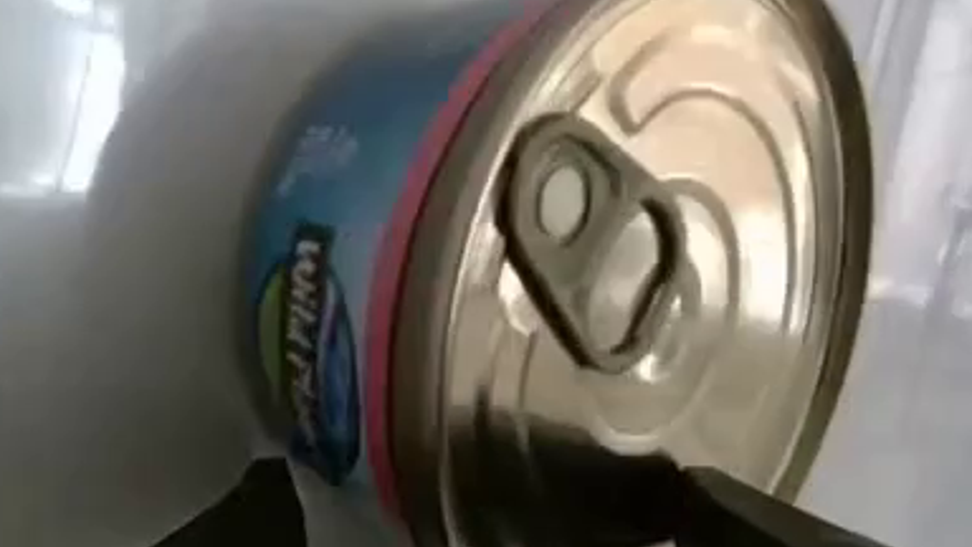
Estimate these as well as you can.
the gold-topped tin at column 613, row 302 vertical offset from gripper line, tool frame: 3.0 cm up
